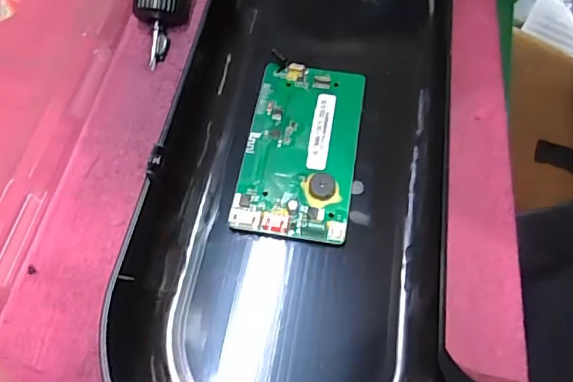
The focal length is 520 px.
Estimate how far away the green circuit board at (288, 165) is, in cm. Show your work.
Opposite edges: (309, 68), (285, 239)
True size ≈ 9.5 cm
Size in pixels = √((309 − 285)² + (239 − 68)²) = 173 px
Depth = focal length × true size ÷ size in pixels = 520 × 9.5 ÷ 173 = 28.6 cm
